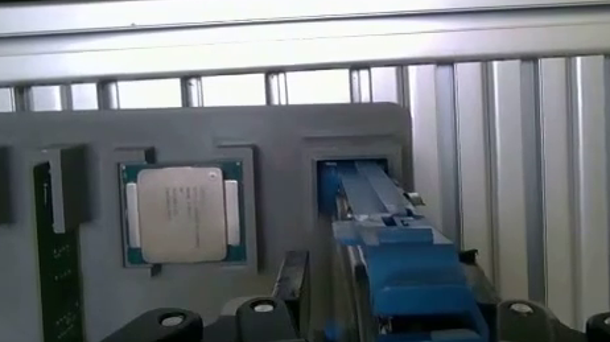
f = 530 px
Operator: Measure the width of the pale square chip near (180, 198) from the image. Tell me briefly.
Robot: 37 mm wide.
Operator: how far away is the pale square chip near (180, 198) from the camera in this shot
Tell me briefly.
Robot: Close to 223 mm.
